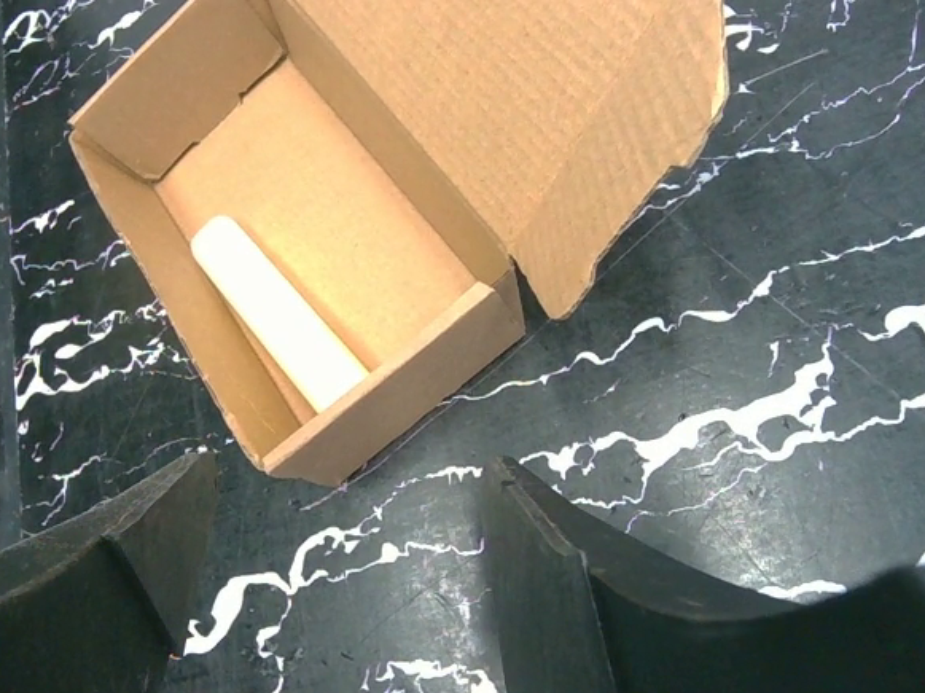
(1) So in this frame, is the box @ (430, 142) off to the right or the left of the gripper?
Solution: right
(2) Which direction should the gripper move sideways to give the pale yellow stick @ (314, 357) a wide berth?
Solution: right
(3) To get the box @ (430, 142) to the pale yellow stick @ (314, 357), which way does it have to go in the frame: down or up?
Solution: down
